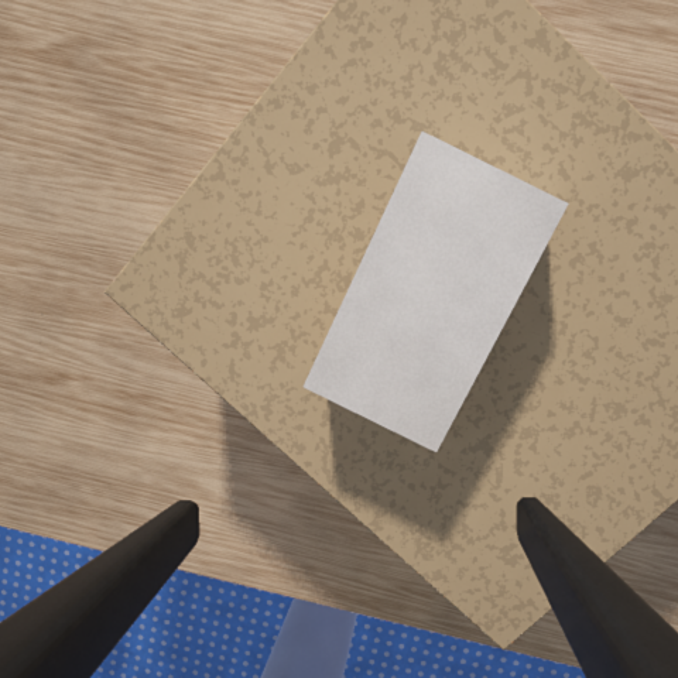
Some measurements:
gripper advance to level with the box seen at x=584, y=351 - 5.0 centimetres
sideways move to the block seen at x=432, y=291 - Right by 1.9 centimetres
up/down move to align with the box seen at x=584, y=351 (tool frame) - Up by 3.6 centimetres
